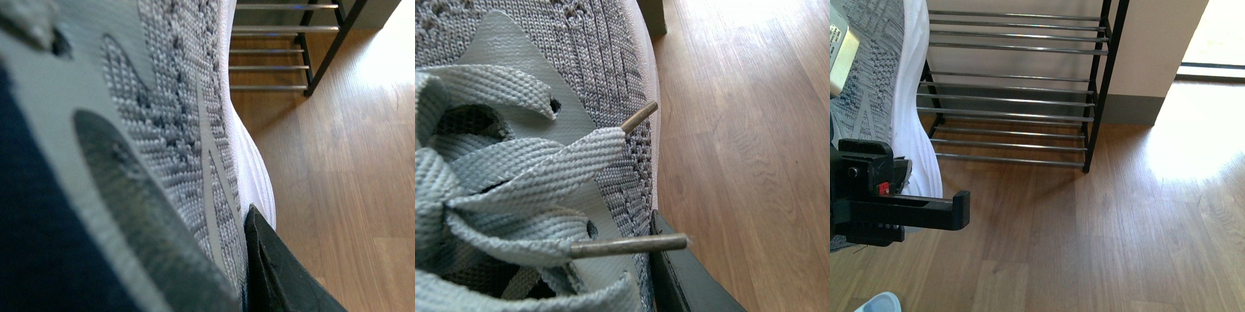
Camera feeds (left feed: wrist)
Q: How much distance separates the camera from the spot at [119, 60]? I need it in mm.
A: 54 millimeters
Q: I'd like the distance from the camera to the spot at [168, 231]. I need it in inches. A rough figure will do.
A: 2 inches
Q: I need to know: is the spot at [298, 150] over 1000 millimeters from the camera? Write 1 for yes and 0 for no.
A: 0
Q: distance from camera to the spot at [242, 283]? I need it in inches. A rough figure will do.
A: 3 inches
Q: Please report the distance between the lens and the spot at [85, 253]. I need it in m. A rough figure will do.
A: 0.04 meters
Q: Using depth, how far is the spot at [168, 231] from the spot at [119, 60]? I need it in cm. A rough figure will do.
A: 4 centimeters
